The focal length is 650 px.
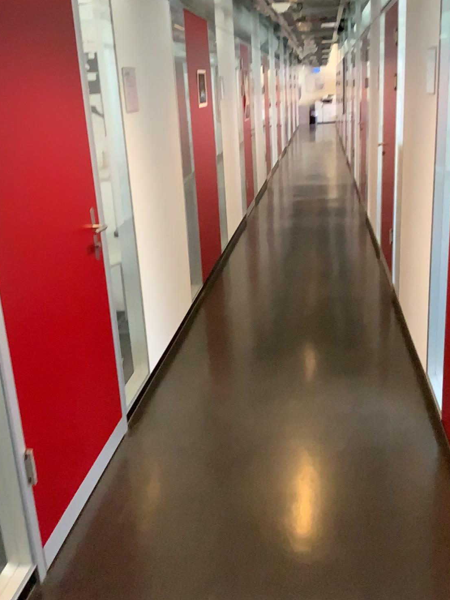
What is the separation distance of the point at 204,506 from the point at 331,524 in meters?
0.51

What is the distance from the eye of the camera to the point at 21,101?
2136 millimetres

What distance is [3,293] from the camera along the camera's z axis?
1.99 m

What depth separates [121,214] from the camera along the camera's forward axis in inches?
129

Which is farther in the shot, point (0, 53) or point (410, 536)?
point (410, 536)

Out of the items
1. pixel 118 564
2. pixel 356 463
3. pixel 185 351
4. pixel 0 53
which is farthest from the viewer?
pixel 185 351

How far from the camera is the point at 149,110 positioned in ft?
12.6

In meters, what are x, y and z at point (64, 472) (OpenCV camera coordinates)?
(-0.61, 0.65, 2.47)

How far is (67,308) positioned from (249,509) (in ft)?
3.49

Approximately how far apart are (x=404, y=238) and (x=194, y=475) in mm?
1812

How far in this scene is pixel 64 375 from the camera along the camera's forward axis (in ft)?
8.18

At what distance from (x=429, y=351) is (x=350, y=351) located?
0.84 meters

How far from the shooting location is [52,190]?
239 centimetres

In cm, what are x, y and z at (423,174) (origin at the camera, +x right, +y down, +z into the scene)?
(98, -62, 319)

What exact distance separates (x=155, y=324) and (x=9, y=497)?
1.82 m

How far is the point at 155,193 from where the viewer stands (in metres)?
3.89

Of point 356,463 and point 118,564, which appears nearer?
point 118,564

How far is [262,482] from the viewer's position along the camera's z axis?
273 centimetres

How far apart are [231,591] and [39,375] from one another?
974mm

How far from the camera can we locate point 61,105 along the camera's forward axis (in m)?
2.46

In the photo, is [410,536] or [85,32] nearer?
[410,536]

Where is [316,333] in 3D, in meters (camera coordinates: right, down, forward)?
(0.62, 0.22, 4.36)

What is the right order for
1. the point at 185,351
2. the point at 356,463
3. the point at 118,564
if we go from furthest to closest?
the point at 185,351, the point at 356,463, the point at 118,564
